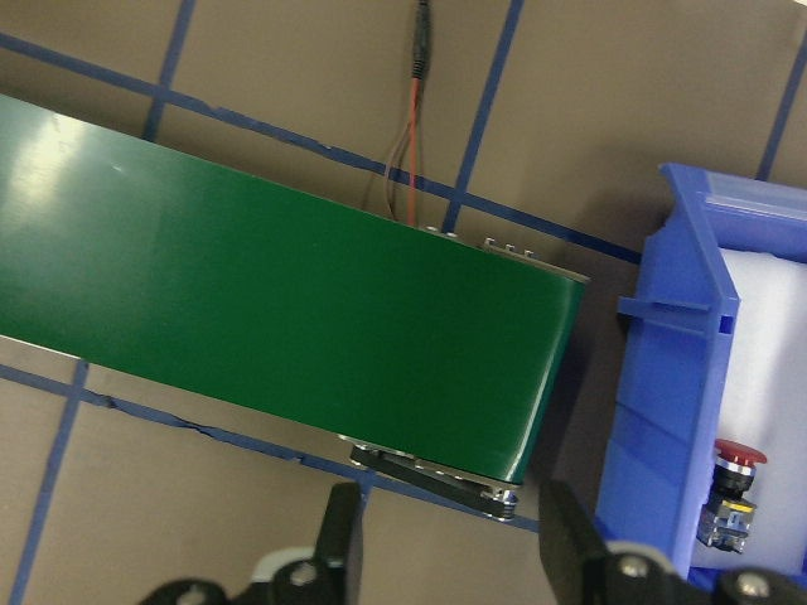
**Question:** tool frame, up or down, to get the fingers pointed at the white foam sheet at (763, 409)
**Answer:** Down.

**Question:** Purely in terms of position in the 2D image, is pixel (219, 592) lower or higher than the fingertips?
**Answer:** Lower.

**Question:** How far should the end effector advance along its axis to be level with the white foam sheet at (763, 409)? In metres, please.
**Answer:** 0.302 metres.

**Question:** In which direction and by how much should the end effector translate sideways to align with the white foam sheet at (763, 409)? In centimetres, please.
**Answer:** 27.2 centimetres right.

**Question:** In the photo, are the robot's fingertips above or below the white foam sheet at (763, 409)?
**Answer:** Below.

